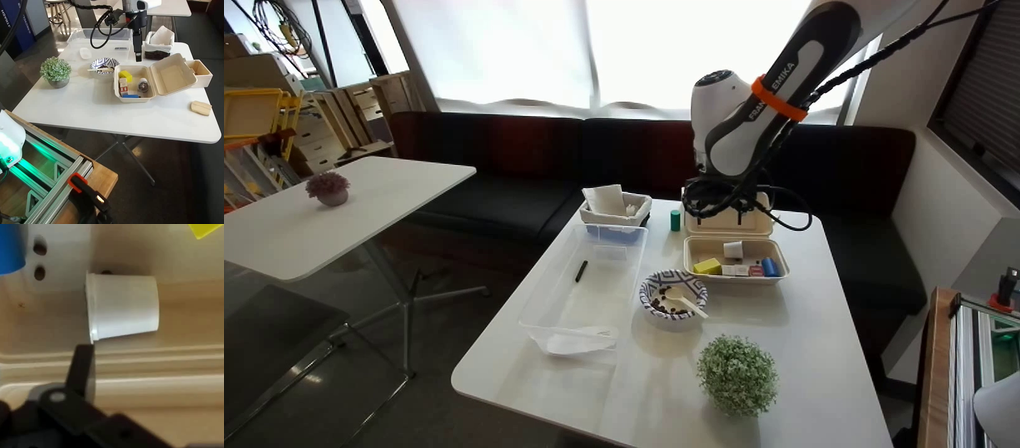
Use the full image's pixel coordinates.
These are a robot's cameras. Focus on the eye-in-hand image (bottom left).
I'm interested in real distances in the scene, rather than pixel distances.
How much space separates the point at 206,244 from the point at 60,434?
189mm

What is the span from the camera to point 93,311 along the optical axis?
0.237 m

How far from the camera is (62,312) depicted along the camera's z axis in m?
0.299

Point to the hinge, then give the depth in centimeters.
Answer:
(185, 360), 25.9 centimeters

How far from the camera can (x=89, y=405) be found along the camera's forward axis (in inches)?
4.45

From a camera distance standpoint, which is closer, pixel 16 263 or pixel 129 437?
pixel 129 437

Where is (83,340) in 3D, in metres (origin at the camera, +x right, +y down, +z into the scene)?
(-0.020, 0.003, 0.279)

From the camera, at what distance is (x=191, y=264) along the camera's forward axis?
0.265 metres

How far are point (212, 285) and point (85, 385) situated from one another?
17.1 cm

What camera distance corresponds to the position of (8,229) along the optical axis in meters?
0.252

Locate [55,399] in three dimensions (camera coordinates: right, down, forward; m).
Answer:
(-0.017, 0.019, 0.115)

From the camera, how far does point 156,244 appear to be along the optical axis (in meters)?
0.261

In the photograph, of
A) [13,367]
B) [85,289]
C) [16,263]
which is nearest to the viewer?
[85,289]

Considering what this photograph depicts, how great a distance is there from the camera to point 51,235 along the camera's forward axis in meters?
0.267

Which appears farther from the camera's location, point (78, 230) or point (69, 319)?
point (69, 319)

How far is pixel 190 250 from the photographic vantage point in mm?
259

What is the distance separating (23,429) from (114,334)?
0.468 ft

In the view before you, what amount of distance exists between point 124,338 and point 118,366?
0.020 m
